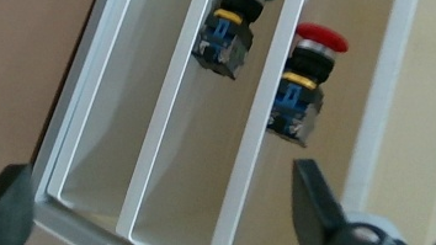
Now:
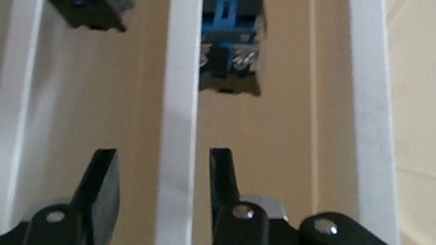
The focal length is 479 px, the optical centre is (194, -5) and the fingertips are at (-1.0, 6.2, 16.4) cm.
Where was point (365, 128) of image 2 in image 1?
[348, 193]
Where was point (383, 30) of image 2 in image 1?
[376, 141]
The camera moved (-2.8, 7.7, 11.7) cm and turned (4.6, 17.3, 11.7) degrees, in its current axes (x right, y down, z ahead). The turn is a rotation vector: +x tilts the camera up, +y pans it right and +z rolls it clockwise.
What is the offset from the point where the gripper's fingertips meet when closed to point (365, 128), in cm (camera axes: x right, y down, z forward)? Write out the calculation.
Same point in image 1: (348, 193)
Lens distortion: small
Corrected for the turn = (348, 193) rotated by (-4.6, -17.3, -11.7) degrees = (241, 205)
Disparity in x = 241 - 365 = -124 px
Pixels from centre = 241 - 194 = 47 px
Depth = (focal length * move right - pixels from centre * move ahead) / disparity = (479 * (-2.8) - 47 * 11.7) / (-124) = (-1341.2 - 549.9) / (-124) = -1891.1 / (-124) = 15.3 cm
Right of the camera = (x - centre x) * depth / focal length = (365 - 194) * 15.3 / 479 = 5.5 cm
Down from the camera = (y - centre y) * depth / focal length = (128 - (-5)) * 15.3 / 479 = 4.2 cm
From the fingertips = (right, down, depth) - fingertips = (5.5, 4.2, 15.3) - (-1.0, 6.2, 16.4) = (6.5, -2.0, -1.1) cm
Would closing now pinch that exact spot? no
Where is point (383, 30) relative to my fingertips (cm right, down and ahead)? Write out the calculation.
Same point in image 1: (376, 141)
Lens distortion: small
Corrected for the turn = (376, 141) rotated by (-4.6, -17.3, -11.7) degrees = (254, 148)
Disparity in x = 254 - 383 = -129 px
Pixels from centre = 254 - 194 = 60 px
Depth = (focal length * move right - pixels from centre * move ahead) / disparity = (479 * (-2.8) - 60 * 11.7) / (-129) = (-1341.2 - 702) / (-129) = -2043.2 / (-129) = 15.8 cm
Right of the camera = (x - centre x) * depth / focal length = (383 - 194) * 15.8 / 479 = 6.2 cm
Down from the camera = (y - centre y) * depth / focal length = (30 - (-5)) * 15.8 / 479 = 1.2 cm
From the fingertips = (right, down, depth) - fingertips = (6.2, 1.2, 15.8) - (-1.0, 6.2, 16.4) = (7.2, -5.0, -0.6) cm
Would closing now pinch that exact spot? no
